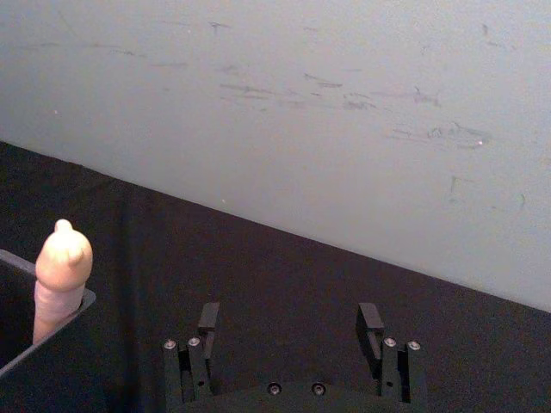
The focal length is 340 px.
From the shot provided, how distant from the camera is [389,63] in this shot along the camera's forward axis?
0.308 m

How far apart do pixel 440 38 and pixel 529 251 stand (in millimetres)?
224

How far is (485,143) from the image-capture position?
306 mm

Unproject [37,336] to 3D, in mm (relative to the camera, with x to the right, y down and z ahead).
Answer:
(-90, 49, 127)

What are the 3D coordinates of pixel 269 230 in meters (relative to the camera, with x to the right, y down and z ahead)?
(-0.006, 0.029, 0.413)

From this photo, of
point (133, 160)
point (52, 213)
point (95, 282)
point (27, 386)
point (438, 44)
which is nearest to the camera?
point (27, 386)

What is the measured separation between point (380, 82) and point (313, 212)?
0.162 meters

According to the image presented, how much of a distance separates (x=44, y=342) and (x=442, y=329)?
0.309m

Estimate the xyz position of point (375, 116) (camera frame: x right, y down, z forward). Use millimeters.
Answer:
(100, -89, 333)

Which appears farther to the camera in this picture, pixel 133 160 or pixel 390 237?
pixel 133 160

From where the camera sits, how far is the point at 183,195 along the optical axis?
1.555 ft

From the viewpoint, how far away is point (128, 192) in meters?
0.458

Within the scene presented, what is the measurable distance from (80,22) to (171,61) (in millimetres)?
136

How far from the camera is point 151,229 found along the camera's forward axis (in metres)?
0.392

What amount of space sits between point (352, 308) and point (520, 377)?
14.1cm

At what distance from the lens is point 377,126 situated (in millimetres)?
336

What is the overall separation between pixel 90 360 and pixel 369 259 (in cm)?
30.7

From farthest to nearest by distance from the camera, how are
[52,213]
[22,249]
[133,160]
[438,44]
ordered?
[133,160], [52,213], [22,249], [438,44]

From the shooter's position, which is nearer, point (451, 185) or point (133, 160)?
point (451, 185)

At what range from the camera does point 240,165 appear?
417 millimetres

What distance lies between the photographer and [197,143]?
0.427m

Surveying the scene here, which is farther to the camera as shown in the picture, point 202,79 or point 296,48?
point 202,79

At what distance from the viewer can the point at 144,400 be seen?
0.232m
